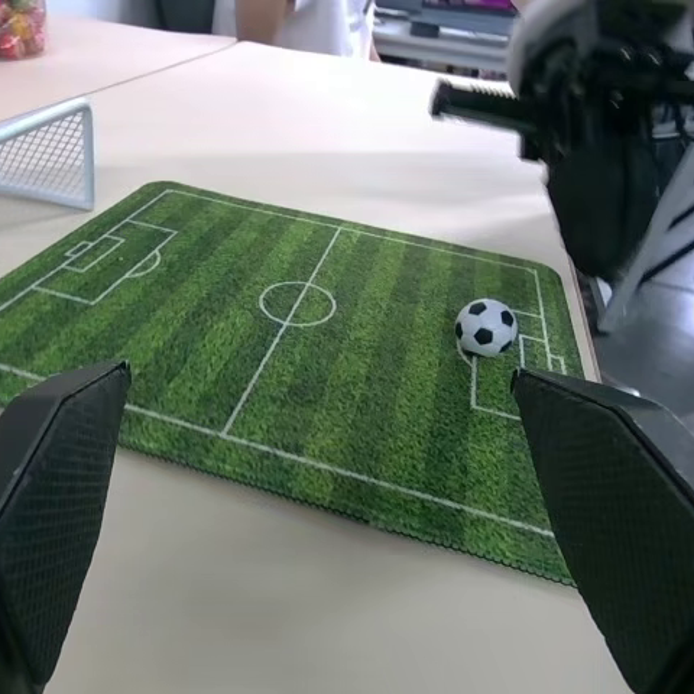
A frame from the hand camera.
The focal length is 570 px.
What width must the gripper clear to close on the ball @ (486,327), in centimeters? Best guess: 2.4 cm.
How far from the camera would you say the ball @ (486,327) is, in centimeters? 21.7 cm.
